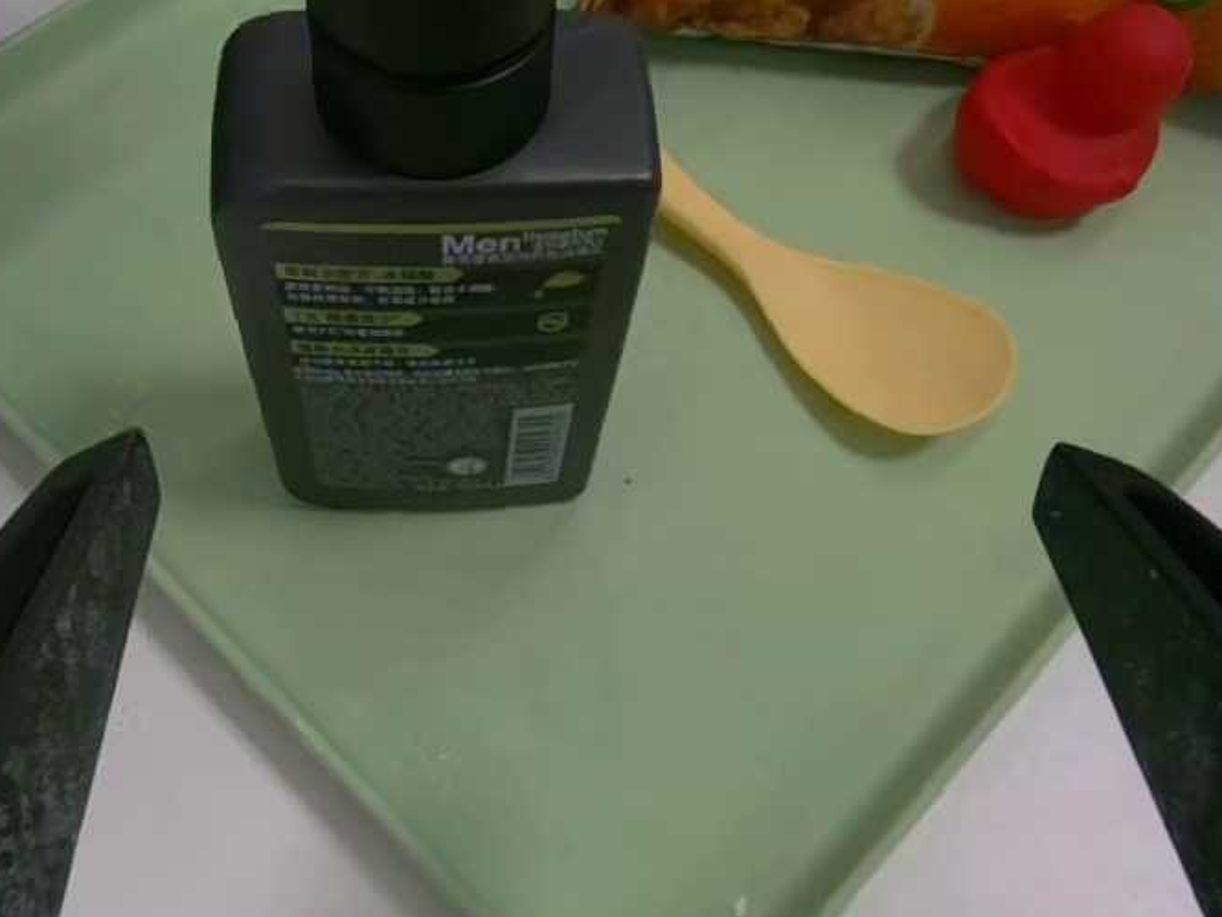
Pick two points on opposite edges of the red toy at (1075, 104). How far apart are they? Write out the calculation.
Actual span ≈ 4.0 cm
Opposite edges: (1051, 46), (1116, 202)
Apparent span = √((1116 − 1051)² + (202 − 46)²) = 169 px
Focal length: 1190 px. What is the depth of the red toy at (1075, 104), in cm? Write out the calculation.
Depth = focal length × actual span / apparent span = 1190 × 4.0 / 169 = 28.2 cm
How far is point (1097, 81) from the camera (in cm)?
26.5
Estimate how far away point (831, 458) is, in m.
0.259
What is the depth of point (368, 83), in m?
0.146
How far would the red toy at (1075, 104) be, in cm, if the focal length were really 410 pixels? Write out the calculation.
Depth = focal length × actual span / apparent span = 410 × 4.0 / 169 = 9.7 cm
